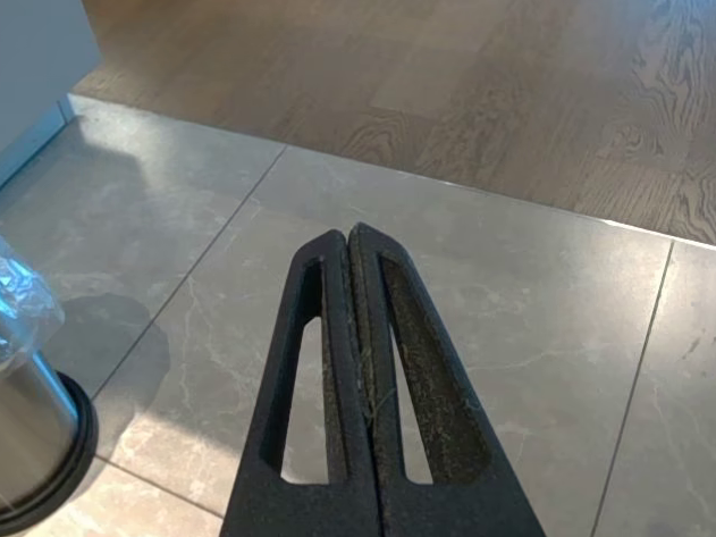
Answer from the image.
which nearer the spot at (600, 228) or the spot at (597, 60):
The spot at (600, 228)
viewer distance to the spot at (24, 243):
106.7cm
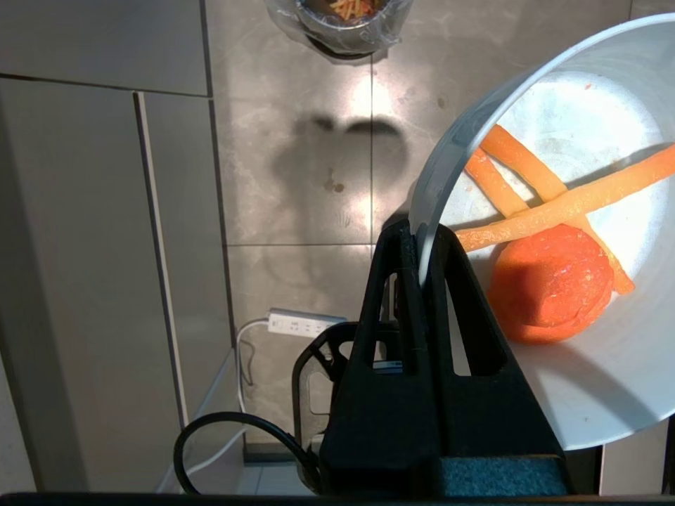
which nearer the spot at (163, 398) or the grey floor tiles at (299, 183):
The spot at (163, 398)
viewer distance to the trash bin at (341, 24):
78.5cm
